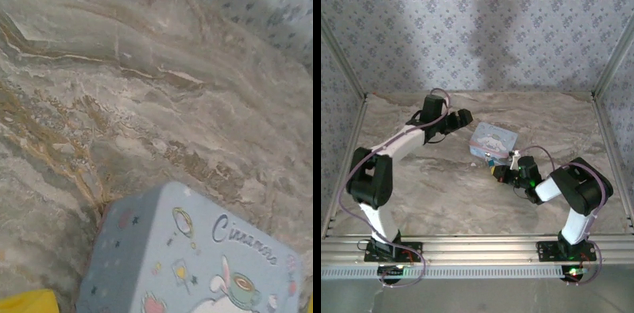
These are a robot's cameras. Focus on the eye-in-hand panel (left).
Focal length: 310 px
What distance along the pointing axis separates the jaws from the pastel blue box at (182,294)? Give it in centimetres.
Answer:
7.5 cm.
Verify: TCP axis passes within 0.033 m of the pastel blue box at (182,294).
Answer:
No.
